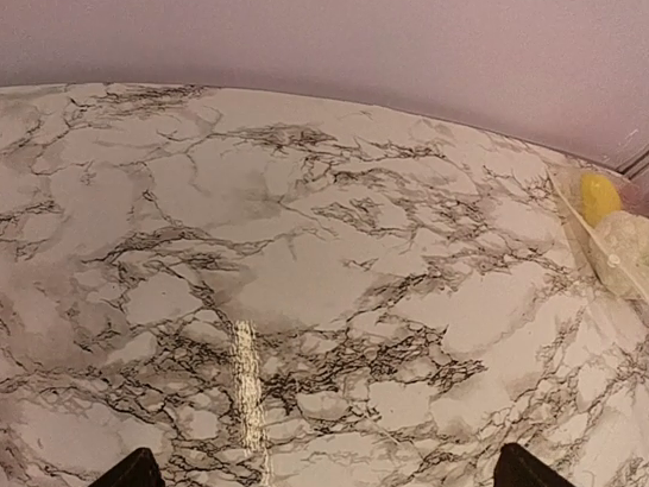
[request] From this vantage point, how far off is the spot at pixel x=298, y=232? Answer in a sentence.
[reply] The spot at pixel x=298, y=232 appears at a camera distance of 34.9 centimetres.
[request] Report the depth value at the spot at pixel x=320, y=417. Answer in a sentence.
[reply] As far as I can tell, the spot at pixel x=320, y=417 is 27.8 centimetres from the camera.
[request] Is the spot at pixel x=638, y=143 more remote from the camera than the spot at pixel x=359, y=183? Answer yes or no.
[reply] yes
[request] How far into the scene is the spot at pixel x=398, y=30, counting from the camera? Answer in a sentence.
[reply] The spot at pixel x=398, y=30 appears at a camera distance of 39.8 centimetres.
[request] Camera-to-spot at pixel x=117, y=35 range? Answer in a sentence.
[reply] The spot at pixel x=117, y=35 has a depth from the camera of 33.7 centimetres.
